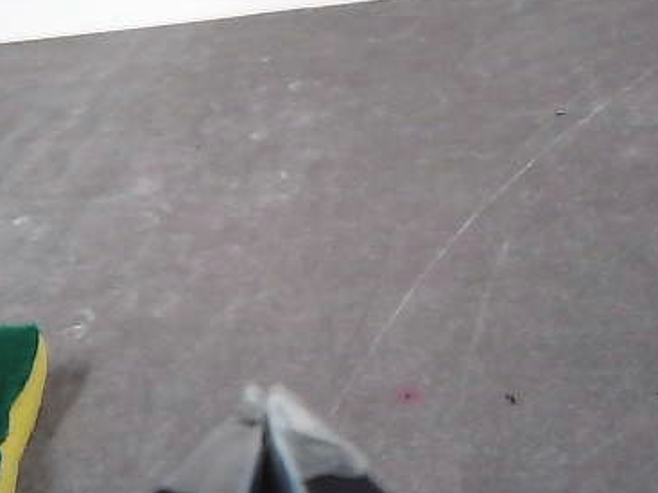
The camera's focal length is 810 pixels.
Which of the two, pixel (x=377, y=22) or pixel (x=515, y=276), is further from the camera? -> Pixel (x=377, y=22)
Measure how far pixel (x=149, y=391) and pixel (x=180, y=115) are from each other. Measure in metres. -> Around 0.296 m
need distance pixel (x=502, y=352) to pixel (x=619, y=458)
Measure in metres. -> Around 0.063 m
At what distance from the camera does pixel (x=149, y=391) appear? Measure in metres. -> Around 0.327 m
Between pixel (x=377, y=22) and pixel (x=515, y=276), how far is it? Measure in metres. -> Around 0.395 m
